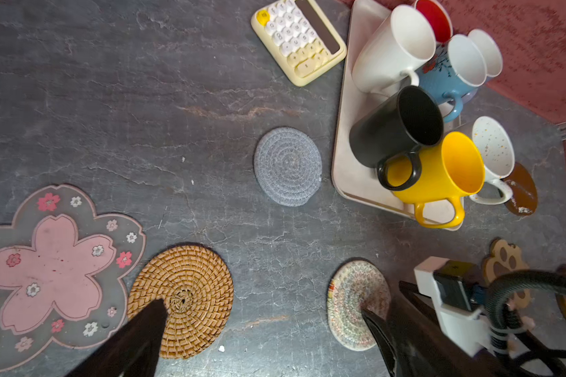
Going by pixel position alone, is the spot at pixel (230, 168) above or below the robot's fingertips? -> above
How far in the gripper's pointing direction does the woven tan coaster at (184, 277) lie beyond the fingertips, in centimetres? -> 12.2
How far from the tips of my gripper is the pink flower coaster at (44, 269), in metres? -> 0.259
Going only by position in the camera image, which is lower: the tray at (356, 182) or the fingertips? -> the fingertips
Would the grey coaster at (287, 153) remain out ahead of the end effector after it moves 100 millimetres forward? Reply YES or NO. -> YES
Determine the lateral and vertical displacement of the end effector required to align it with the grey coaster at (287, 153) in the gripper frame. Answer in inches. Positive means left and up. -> (-0.7, -1.0)
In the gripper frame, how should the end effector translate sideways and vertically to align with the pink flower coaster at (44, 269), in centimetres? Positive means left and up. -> (22.4, -8.1)
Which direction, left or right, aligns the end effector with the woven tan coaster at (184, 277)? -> left
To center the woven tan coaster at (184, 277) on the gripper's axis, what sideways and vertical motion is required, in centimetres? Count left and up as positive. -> (10.2, -11.6)
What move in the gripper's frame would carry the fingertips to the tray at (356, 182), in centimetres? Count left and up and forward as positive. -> (-12.9, -7.4, 25.6)
